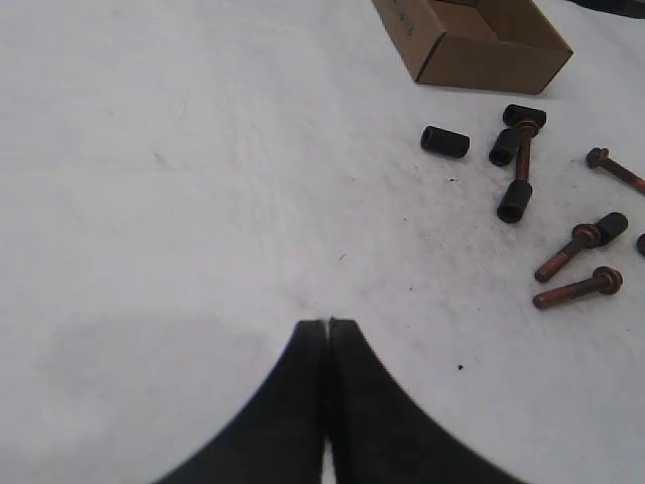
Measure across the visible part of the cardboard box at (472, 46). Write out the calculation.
True size ≈ 15.9 cm
Endpoints: (397, 46), (568, 46)
Apparent size = 568 - 397 = 171 px
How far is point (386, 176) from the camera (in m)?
0.355
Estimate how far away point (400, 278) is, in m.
0.301
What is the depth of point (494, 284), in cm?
32.1
